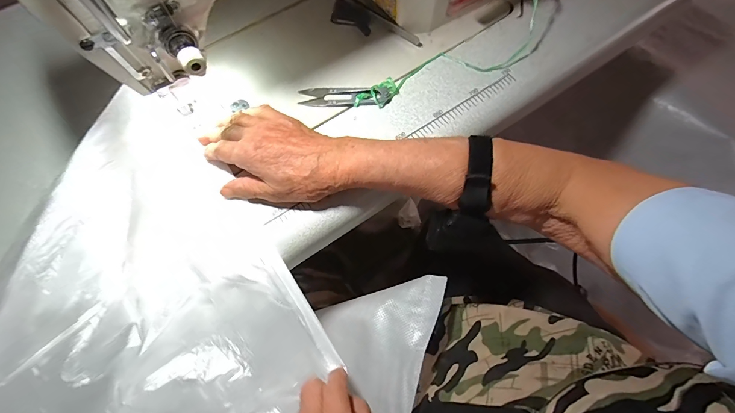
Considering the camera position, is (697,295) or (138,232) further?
(138,232)

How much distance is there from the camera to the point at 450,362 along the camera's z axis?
409 millimetres

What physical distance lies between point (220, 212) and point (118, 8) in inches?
6.98

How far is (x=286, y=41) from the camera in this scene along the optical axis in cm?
42.4

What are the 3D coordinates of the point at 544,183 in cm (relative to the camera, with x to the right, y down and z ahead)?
(15.0, -1.9, 28.5)

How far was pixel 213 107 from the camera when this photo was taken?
0.386 m

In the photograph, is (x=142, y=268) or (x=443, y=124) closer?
(x=142, y=268)

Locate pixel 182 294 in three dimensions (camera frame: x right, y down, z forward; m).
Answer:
(-0.164, 0.078, 0.299)

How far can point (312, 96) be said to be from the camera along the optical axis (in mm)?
384

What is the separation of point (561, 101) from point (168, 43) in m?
0.762

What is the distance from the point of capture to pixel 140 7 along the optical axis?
228 millimetres

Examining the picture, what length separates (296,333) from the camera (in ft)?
1.014

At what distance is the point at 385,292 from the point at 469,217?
7.38 inches

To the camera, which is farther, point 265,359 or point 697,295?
point 265,359

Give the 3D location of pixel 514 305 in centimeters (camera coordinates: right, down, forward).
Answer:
(18.9, 12.8, 43.5)

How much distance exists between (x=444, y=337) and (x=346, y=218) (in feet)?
0.775

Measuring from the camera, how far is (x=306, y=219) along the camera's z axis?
332 mm

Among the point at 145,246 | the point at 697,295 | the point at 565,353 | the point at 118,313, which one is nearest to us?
the point at 697,295

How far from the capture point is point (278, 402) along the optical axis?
280mm

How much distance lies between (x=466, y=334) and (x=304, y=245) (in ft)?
0.798

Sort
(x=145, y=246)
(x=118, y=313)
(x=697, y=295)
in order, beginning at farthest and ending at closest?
(x=145, y=246), (x=118, y=313), (x=697, y=295)

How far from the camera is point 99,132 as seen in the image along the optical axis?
1.004ft

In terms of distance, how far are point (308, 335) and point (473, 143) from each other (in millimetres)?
232
